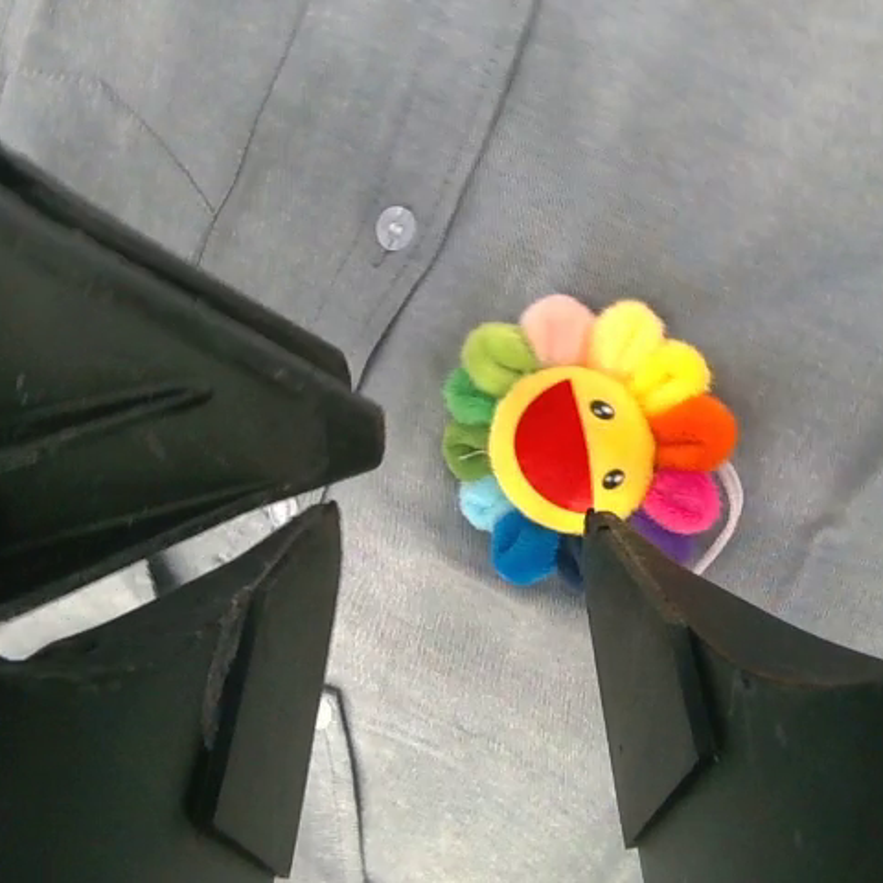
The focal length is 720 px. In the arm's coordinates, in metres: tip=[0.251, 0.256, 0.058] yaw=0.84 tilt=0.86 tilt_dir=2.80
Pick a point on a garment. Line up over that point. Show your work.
Garment: at (814, 179)
Spot straight below the gripper: (508, 504)
Error right in the image: about 0.064 m
Error up in the image: about 0.074 m
Image right, in the arm's axes = (cos(yaw), sin(yaw)) = (cos(0.84), sin(0.84)) = (0.667, 0.745)
Image up, in the arm's axes = (-sin(yaw), cos(yaw)) = (-0.745, 0.667)
Move = error right * image right + error up * image up = 0.064 * (0.667, 0.745) + 0.074 * (-0.745, 0.667) = (-0.012, 0.097) m
Goal = tip + move = (0.251, 0.256) + (-0.012, 0.097) = (0.239, 0.353) m
Length of the move = sqrt((-0.012)^2 + 0.097^2) = 0.098 m
Lined up before the move (within 0.02 m)? 0.098 >= 0.02, so no
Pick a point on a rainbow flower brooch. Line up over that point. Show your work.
Rainbow flower brooch: at (582, 412)
Spot straight below the gripper: (508, 504)
Error right in the image: about 0.020 m
Error up in the image: about 0.023 m
Image right, in the arm's axes = (cos(yaw), sin(yaw)) = (cos(0.84), sin(0.84)) = (0.667, 0.745)
Image up, in the arm's axes = (-sin(yaw), cos(yaw)) = (-0.745, 0.667)
Move = error right * image right + error up * image up = 0.020 * (0.667, 0.745) + 0.023 * (-0.745, 0.667) = (-0.004, 0.030) m
Goal = tip + move = (0.251, 0.256) + (-0.004, 0.030) = (0.247, 0.286) m
Length of the move = sqrt((-0.004)^2 + 0.030^2) = 0.030 m
Lined up before the move (within 0.02 m)? 0.030 >= 0.02, so no
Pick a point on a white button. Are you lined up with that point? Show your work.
White button: at (398, 221)
Spot straight below the gripper: (508, 504)
Error right in the image: about -0.034 m
Error up in the image: about 0.071 m
Image right, in the arm's axes = (cos(yaw), sin(yaw)) = (cos(0.84), sin(0.84)) = (0.667, 0.745)
Image up, in the arm's axes = (-sin(yaw), cos(yaw)) = (-0.745, 0.667)
Move = error right * image right + error up * image up = -0.034 * (0.667, 0.745) + 0.071 * (-0.745, 0.667) = (-0.076, 0.022) m
Goal = tip + move = (0.251, 0.256) + (-0.076, 0.022) = (0.175, 0.278) m
Length of the move = sqrt((-0.076)^2 + 0.022^2) = 0.079 m
Lined up (within 0.02 m)? 0.079 >= 0.02, so no
